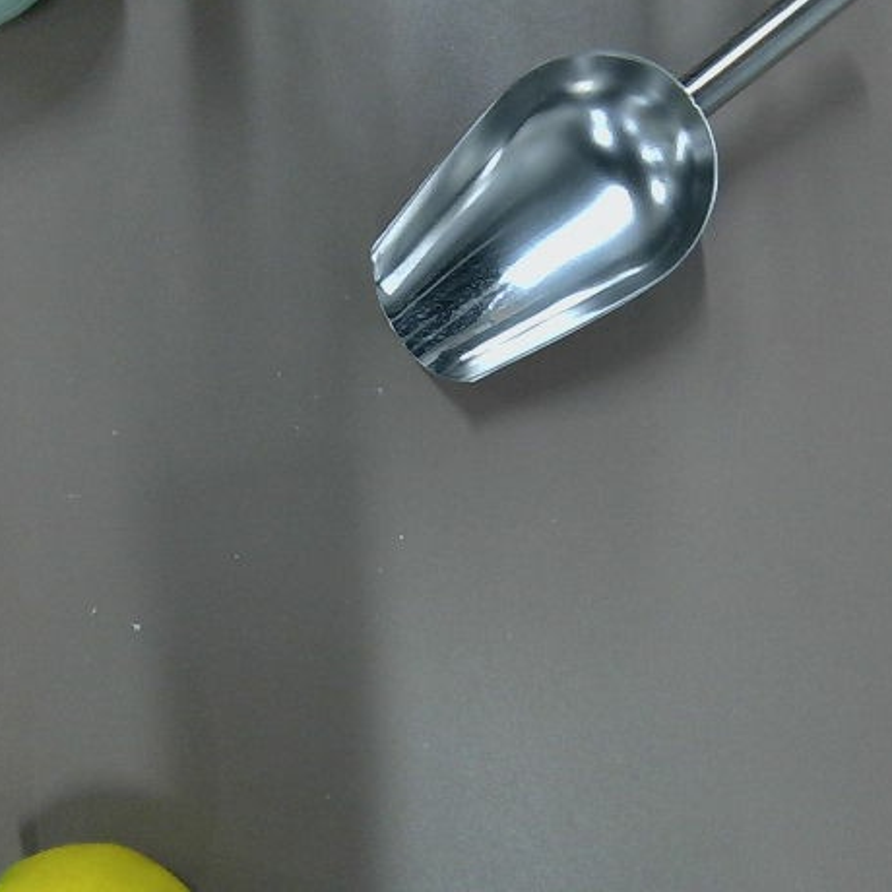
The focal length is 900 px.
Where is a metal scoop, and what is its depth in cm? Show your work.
Position in the image: (553, 214)
Edge pixels: (548, 62), (712, 213)
Span in pixels = √((712 - 548)² + (213 - 62)²) = 223 px
True span ≈ 8.8 cm
Distance from the camera = focal length × true span / span in pixels = 900 × 8.8 / 223 = 35.5 cm
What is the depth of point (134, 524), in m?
0.383
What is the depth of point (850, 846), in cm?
36.7
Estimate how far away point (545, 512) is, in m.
0.378
